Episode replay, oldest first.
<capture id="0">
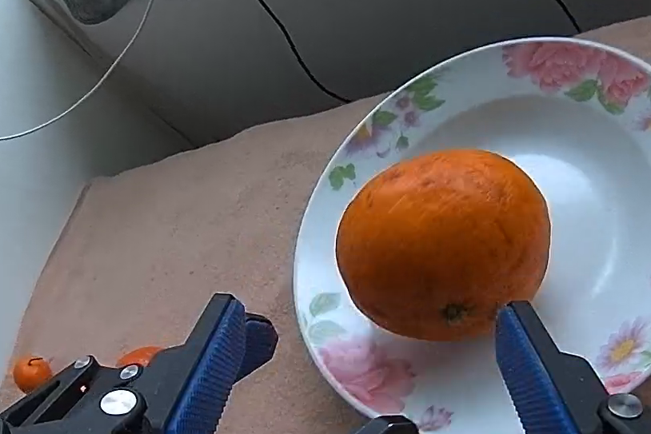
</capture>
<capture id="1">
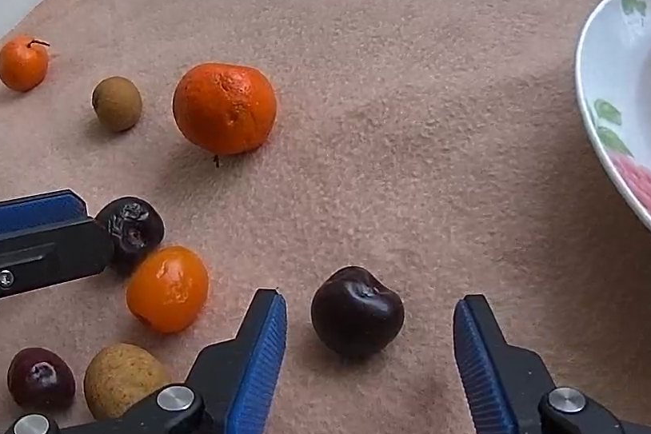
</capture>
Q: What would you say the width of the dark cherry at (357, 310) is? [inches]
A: 1.0
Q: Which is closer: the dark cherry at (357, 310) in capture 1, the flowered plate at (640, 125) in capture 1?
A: dark cherry
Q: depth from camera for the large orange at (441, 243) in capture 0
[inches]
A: 5.7
